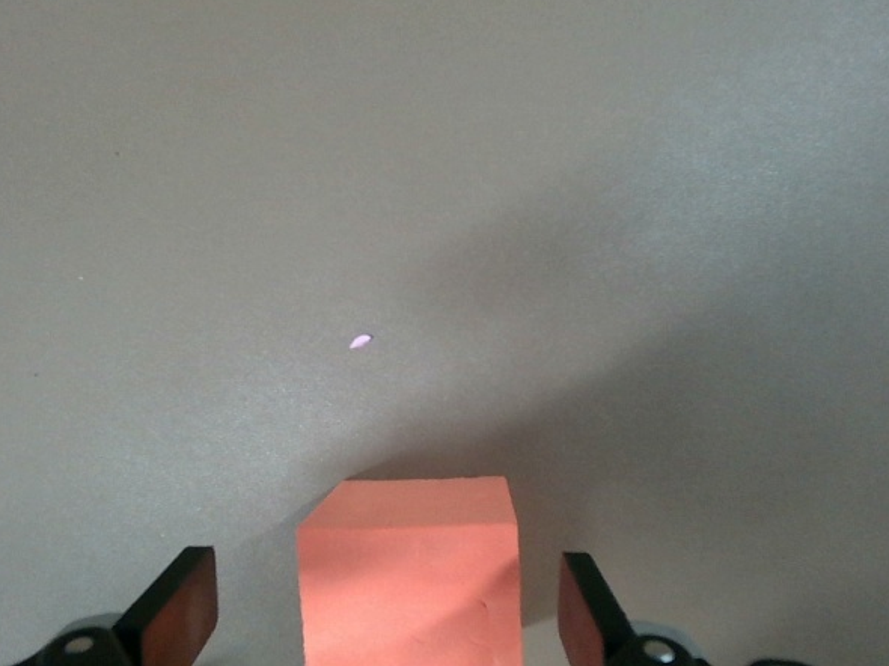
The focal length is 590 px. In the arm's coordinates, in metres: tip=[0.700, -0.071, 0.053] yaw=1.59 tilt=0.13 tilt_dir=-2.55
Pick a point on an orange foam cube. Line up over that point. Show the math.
Orange foam cube: at (407, 586)
Going straight down, the gripper lands at: (388, 581)
Gap right in the picture ≈ 0.006 m
Gap up in the picture ≈ -0.002 m
Picture right, in the arm's axes = (cos(yaw), sin(yaw)) = (cos(1.59), sin(1.59)) = (-0.019, 1.000)
Picture up, in the arm's axes = (-sin(yaw), cos(yaw)) = (-1.000, -0.019)
Move = gap right × picture right + gap up × picture up = 0.006 × (-0.019, 1.000) + (-0.002) × (-1.000, -0.019) = (0.002, 0.006) m
Target = tip + move = (0.700, -0.071) + (0.002, 0.006) = (0.702, -0.065) m
Length of the move = √(0.002² + 0.006²) = 0.006 m
Lined up to begin with (within 0.02 m)? 0.006 < 0.02, so yes
